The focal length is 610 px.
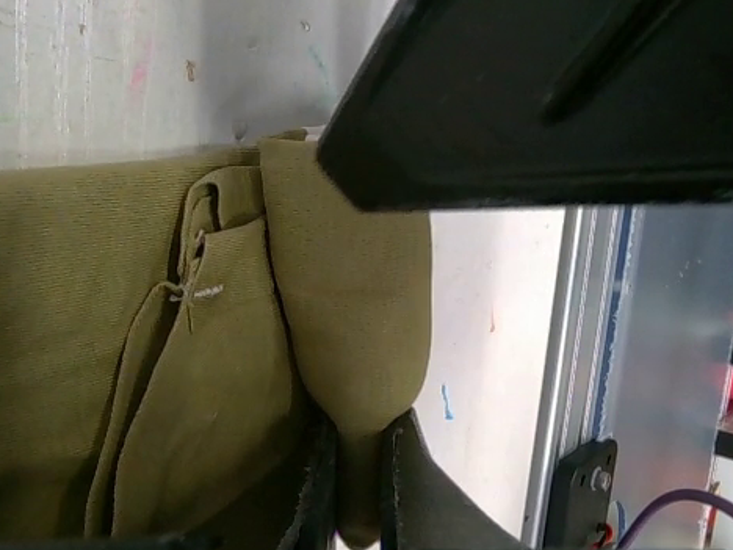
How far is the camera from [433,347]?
0.193 meters

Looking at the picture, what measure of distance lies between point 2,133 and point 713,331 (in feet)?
1.996

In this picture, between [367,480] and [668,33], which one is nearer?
[668,33]

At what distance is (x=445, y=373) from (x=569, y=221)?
10.4 cm

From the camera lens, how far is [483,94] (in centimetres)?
7.7

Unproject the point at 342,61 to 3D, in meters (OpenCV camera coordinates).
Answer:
(-0.005, -0.049, 0.146)

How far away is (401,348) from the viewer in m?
0.123

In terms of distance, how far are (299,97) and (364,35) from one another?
0.027m

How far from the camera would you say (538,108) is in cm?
7.4

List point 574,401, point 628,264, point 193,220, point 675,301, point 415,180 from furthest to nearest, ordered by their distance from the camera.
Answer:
point 675,301 > point 628,264 > point 574,401 > point 193,220 > point 415,180

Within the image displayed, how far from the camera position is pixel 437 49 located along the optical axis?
7.9 cm

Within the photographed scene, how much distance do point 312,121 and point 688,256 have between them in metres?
0.379

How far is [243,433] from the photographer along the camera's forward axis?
123 millimetres

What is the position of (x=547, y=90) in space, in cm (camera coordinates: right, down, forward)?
(2.1, -2.2, 7.2)

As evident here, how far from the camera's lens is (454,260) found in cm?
19.6

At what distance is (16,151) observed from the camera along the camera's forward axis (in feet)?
0.312

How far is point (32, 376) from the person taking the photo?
0.092 m

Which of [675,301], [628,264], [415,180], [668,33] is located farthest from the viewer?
[675,301]

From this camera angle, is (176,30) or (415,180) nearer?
(415,180)

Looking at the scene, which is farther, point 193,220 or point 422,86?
point 193,220

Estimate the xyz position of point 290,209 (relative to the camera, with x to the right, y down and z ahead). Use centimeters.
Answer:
(-1.4, -1.2, 11.8)

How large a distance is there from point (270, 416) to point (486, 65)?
83 millimetres
